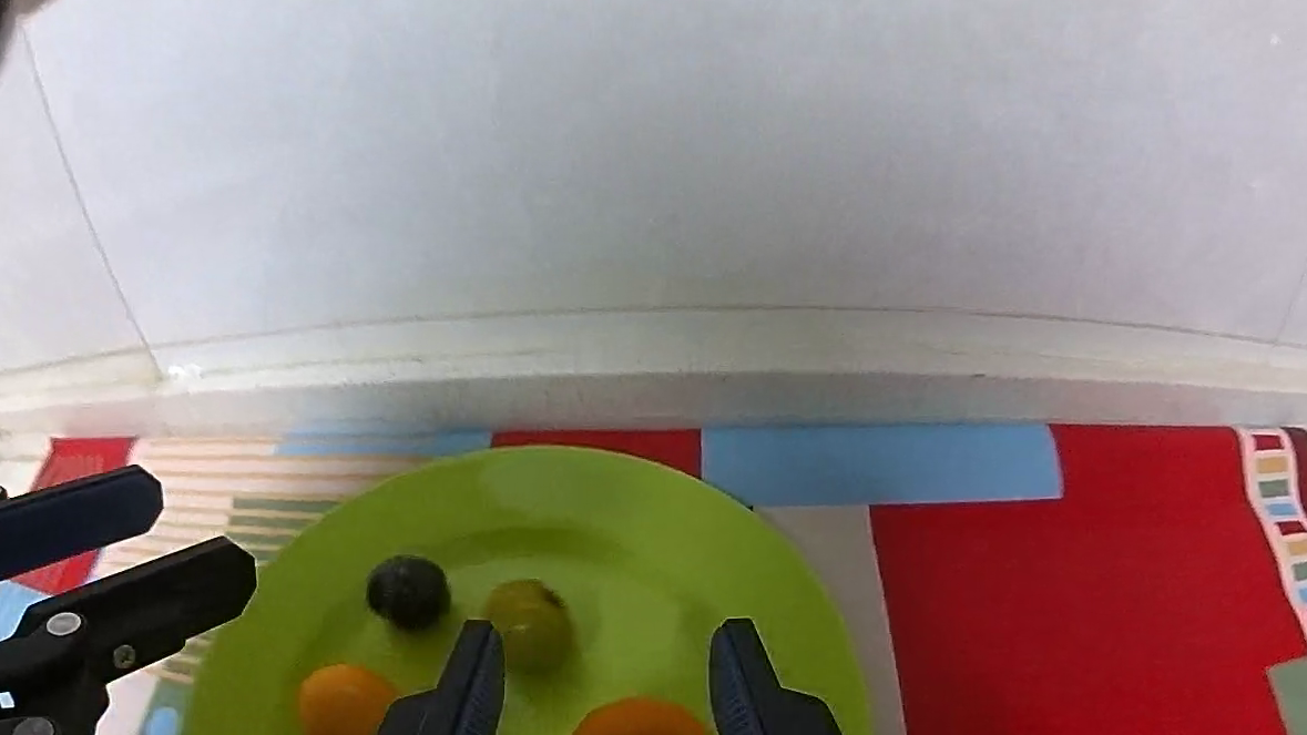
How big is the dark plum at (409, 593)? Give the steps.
True span ~ 2.7 cm
Endpoints: (409, 554), (409, 632)
Apparent span = 632 - 554 = 78 px
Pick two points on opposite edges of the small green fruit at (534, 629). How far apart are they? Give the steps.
True span ~ 3.3 cm
Endpoints: (510, 581), (556, 671)
Apparent span = sqrt((556 - 510)**2 + (671 - 581)**2) = 101 px
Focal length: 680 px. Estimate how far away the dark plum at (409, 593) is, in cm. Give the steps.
Depth = focal length * true span / apparent span = 680 * 2.7 / 78 = 23.5 cm
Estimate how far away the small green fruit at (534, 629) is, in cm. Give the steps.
Depth = focal length * true span / apparent span = 680 * 3.3 / 101 = 22.2 cm
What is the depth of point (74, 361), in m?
0.30
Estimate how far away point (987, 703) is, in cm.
19.0
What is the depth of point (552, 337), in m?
0.27
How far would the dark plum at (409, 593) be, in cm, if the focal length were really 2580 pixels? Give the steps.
Depth = focal length * true span / apparent span = 2580 * 2.7 / 78 = 89.3 cm
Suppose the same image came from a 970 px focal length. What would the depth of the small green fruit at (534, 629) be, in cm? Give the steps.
Depth = focal length * true span / apparent span = 970 * 3.3 / 101 = 31.7 cm
